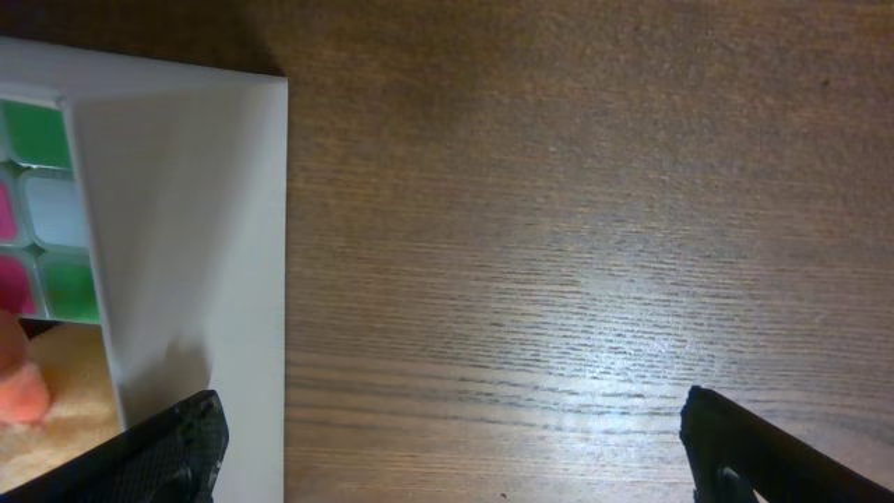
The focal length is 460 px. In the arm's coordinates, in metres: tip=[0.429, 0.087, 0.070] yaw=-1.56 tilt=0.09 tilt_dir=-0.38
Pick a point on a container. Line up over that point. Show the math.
Container: at (48, 189)
Spot straight below the gripper: (437, 271)
Gap right in the picture ≈ -0.083 m
Gap up in the picture ≈ 0.044 m
Picture right, in the arm's axes = (cos(yaw), sin(yaw)) = (cos(-1.56), sin(-1.56)) = (0.011, -1.000)
Picture up, in the arm's axes = (-sin(yaw), cos(yaw)) = (1.000, 0.011)
Move = gap right × picture right + gap up × picture up = -0.083 × (0.011, -1.000) + 0.044 × (1.000, 0.011) = (0.043, 0.083) m
New position = tip + move = (0.429, 0.087) + (0.043, 0.083) = (0.472, 0.170) m
Distance to move = √(0.043² + 0.083²) = 0.093 m
Lined up before the move (within 0.02 m)? 0.093 ≥ 0.02, so no
